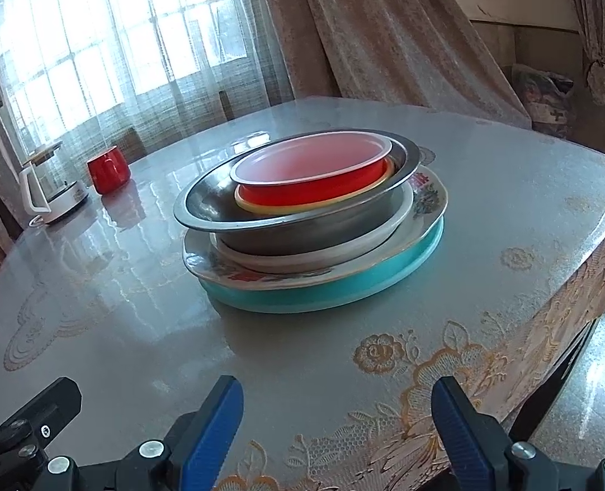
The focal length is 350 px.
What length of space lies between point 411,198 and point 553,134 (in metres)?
2.115

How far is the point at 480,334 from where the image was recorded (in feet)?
0.548

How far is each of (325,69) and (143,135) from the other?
0.683m

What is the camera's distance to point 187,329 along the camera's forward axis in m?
0.231

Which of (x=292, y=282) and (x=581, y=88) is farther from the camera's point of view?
(x=581, y=88)

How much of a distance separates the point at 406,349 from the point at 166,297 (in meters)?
0.198

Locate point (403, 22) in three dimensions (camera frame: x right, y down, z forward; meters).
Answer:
(0.346, -0.851, 1.051)

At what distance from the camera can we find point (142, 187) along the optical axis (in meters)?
0.606

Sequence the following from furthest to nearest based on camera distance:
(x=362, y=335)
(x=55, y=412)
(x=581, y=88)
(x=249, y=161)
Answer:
(x=581, y=88)
(x=249, y=161)
(x=362, y=335)
(x=55, y=412)

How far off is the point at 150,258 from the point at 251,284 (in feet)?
0.653

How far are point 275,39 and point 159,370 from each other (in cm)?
120.0

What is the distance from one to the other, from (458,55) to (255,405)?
1.498 metres

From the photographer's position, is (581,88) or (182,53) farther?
(581,88)

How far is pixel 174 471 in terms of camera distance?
63 mm

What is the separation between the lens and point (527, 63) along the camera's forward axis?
1.697 metres

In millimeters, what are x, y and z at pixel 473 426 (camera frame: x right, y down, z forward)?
(44, 47, 72)

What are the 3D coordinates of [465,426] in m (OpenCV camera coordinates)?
(0.042, 0.047, 0.073)

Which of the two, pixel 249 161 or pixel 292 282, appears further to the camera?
pixel 249 161

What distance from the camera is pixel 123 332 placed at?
247 millimetres

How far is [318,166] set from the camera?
26.1cm

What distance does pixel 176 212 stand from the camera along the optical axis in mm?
222

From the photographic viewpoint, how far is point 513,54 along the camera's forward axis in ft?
5.710

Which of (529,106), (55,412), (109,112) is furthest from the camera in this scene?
(529,106)
